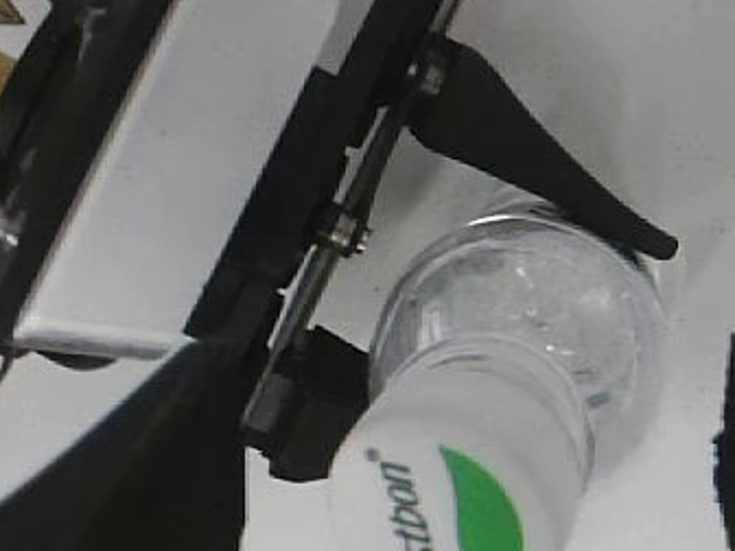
Which would the camera see as farther away: the cap @ <456, 525> or the bottle @ <539, 311>?
the bottle

